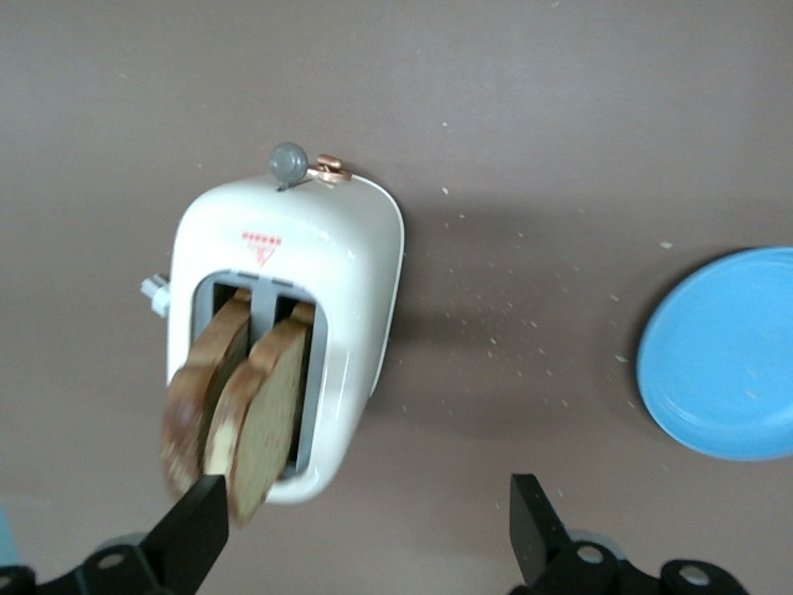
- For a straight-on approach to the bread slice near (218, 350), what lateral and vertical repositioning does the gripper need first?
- Left 9.3 centimetres, up 2.6 centimetres
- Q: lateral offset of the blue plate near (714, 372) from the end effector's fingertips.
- Right 29.7 centimetres
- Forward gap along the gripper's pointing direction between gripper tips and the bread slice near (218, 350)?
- 11.1 centimetres
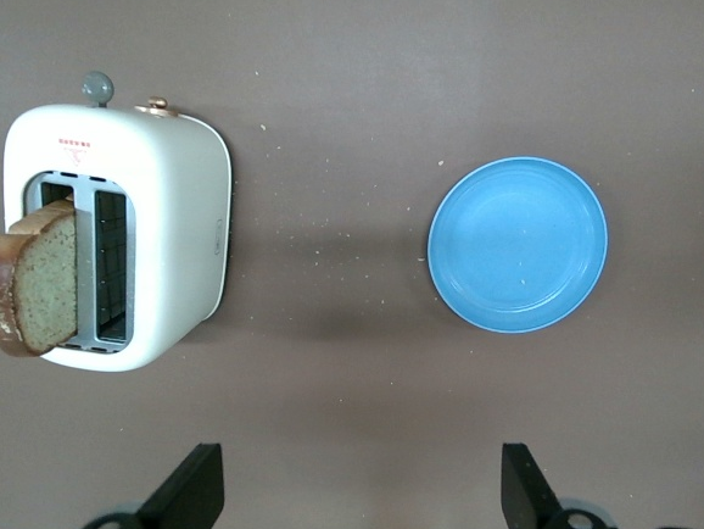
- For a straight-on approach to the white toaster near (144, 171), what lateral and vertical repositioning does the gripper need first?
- Left 18.5 centimetres, up 12.5 centimetres
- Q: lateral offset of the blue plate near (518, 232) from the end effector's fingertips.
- Right 15.0 centimetres
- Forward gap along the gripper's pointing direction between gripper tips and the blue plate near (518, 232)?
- 37.7 centimetres
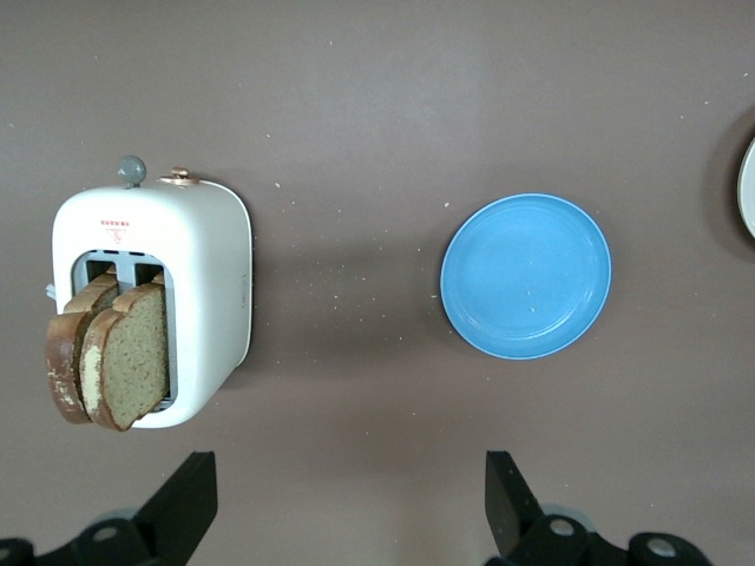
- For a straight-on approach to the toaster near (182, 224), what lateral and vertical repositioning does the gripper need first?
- Left 15.8 centimetres, up 9.6 centimetres
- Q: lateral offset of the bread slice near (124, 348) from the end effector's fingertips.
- Left 19.3 centimetres
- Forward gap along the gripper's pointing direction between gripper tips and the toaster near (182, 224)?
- 23.0 centimetres
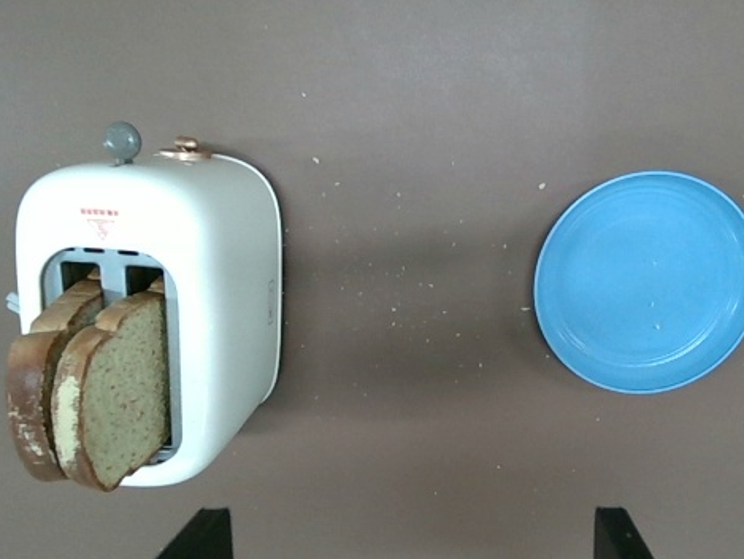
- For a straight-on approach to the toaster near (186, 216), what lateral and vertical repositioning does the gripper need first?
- Left 15.9 centimetres, up 8.7 centimetres
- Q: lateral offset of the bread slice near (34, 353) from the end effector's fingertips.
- Left 22.6 centimetres
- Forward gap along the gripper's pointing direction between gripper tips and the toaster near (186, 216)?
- 23.1 centimetres
